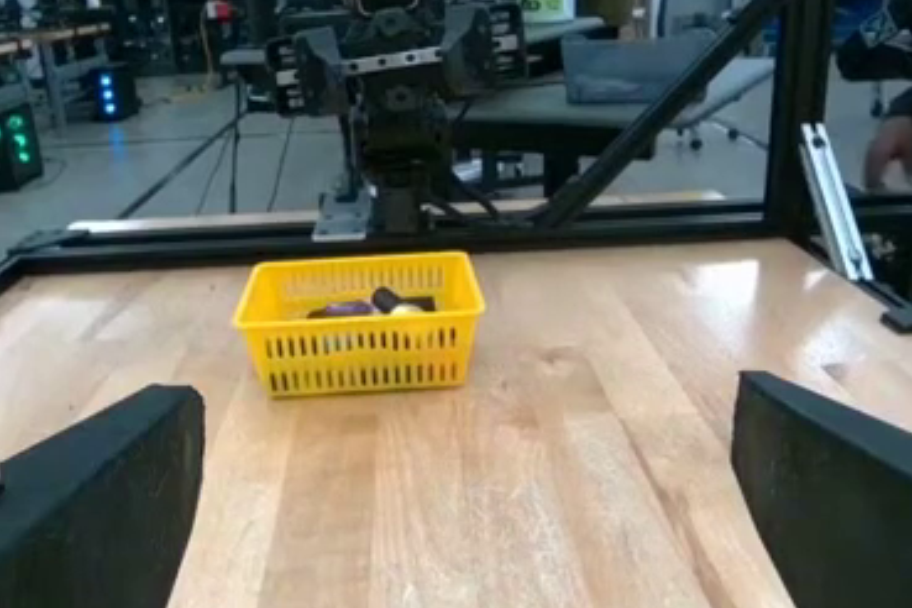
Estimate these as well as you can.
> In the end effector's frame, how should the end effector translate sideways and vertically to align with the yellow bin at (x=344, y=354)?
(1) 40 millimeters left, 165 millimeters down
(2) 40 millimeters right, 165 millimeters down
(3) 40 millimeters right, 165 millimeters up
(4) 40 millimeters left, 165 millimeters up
1
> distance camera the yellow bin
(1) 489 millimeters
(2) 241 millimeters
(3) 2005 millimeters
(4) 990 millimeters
1
